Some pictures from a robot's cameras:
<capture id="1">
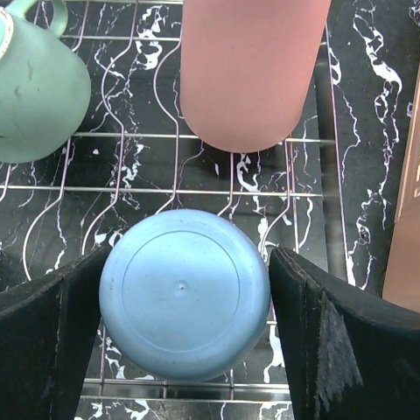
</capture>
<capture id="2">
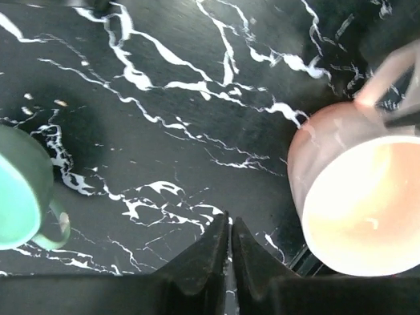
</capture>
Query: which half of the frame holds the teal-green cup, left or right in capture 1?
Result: left
